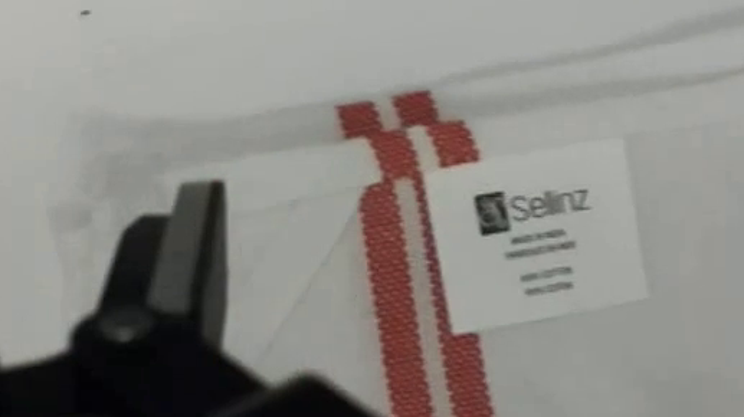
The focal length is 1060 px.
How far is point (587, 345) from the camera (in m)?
0.264
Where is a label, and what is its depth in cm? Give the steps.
Pixel: (541, 237)
Endpoints: (439, 254), (636, 217)
Span in pixels = √((636 - 439)² + (254 - 217)²) = 200 px
Actual span ≈ 5.1 cm
Distance = focal length · actual span / span in pixels = 1060 · 5.1 / 200 = 27.0 cm
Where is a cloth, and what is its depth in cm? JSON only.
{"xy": [714, 360], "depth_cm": 26.6}
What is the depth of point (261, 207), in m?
0.261
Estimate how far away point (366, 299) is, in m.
0.262
